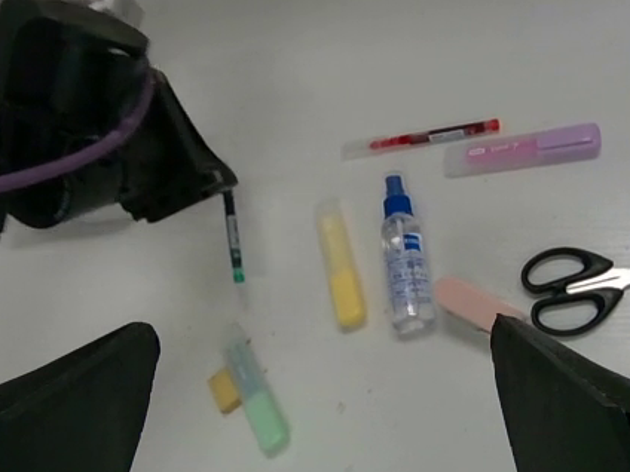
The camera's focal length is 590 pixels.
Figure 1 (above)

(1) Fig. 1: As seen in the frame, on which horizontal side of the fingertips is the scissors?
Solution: right
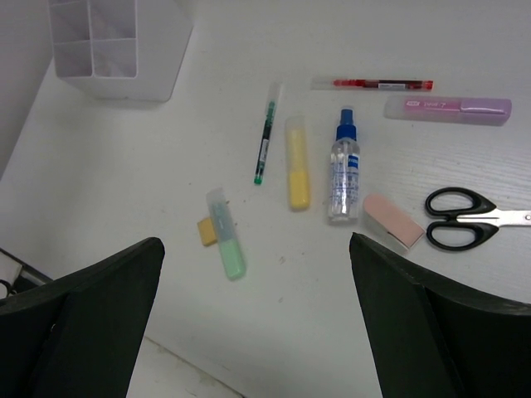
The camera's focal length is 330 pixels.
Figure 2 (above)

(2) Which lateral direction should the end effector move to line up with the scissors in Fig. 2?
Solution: right
